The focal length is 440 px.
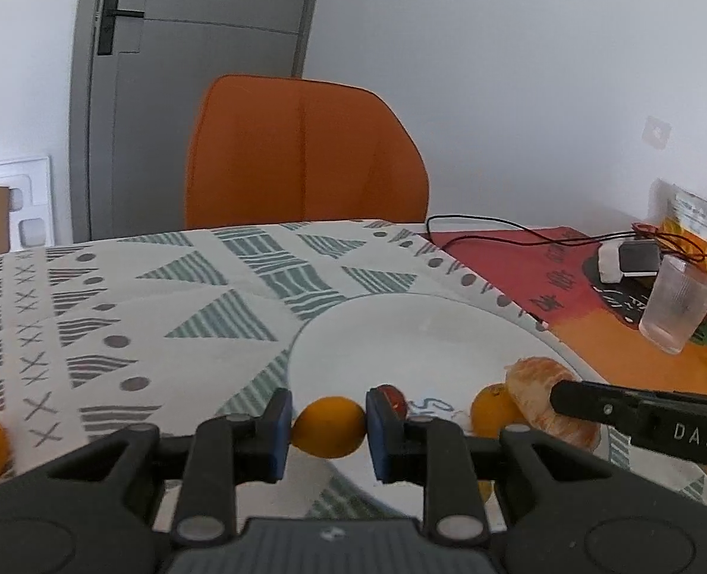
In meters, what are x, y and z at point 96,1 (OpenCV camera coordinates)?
(-0.823, -0.942, 1.037)

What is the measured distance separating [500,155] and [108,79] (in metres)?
1.25

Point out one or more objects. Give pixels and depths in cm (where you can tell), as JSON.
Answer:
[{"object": "small dark red round fruit", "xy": [392, 399]}, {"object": "clear ribbed plastic cup", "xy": [678, 305]}, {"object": "large round white plate", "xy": [430, 331], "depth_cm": 32.6}, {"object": "small round orange citrus fruit", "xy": [327, 428], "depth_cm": 13.2}, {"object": "orange chair", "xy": [302, 153], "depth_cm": 76.8}]

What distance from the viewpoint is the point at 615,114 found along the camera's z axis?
0.72m

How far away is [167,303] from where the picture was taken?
32.2 cm

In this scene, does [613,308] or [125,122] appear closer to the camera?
[613,308]

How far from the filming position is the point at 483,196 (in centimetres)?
103.2

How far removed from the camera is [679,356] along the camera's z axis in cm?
44.1

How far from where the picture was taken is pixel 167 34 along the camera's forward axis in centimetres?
125.0

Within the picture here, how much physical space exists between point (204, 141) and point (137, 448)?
605mm

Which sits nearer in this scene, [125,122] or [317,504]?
[317,504]

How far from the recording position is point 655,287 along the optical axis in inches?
17.79

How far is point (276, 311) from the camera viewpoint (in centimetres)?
34.4

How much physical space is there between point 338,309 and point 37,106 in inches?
57.33

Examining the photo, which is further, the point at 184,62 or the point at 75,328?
the point at 184,62

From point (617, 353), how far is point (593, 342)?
0.106ft

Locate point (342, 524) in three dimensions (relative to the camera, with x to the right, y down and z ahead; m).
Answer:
(-0.001, 0.036, 0.060)

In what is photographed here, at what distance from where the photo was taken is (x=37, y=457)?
0.18 m
